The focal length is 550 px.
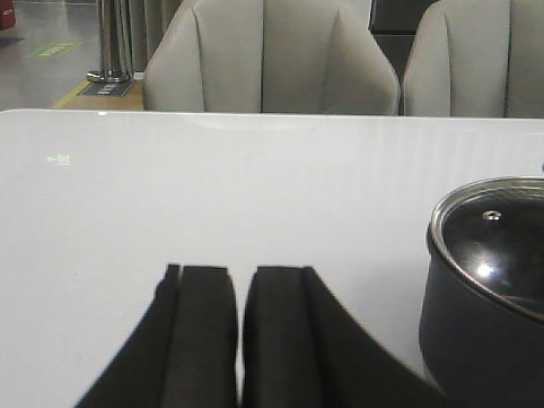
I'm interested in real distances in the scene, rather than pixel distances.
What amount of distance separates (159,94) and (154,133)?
0.267 meters

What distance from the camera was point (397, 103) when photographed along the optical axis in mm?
1057

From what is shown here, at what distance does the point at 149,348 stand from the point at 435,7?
1191 millimetres

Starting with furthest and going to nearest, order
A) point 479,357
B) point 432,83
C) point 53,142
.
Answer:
point 432,83, point 53,142, point 479,357

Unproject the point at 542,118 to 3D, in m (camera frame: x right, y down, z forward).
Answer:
(0.547, -0.175, 1.158)

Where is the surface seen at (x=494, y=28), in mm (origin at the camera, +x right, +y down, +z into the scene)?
(453, -357, 1148)

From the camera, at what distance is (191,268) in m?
0.112

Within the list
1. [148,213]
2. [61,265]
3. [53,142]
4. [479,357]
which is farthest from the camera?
[53,142]

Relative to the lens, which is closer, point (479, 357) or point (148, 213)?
point (479, 357)

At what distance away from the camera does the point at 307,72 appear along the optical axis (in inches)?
44.00

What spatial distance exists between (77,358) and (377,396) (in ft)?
1.108

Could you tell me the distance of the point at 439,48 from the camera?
1.104m

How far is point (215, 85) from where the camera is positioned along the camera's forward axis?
110.6 cm

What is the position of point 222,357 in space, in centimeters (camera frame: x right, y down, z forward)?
(-0.8, 2.3, 8.5)

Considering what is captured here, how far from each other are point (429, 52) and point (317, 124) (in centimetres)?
38.7

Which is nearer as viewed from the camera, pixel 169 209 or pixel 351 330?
pixel 351 330

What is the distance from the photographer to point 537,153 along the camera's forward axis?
756 millimetres

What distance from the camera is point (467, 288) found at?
0.307 m

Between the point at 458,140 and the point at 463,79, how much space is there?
40.1 cm

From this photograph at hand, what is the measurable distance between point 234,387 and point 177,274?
4.4 centimetres

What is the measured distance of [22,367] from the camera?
359 mm

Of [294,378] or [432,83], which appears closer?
[294,378]

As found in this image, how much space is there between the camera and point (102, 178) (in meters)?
0.632
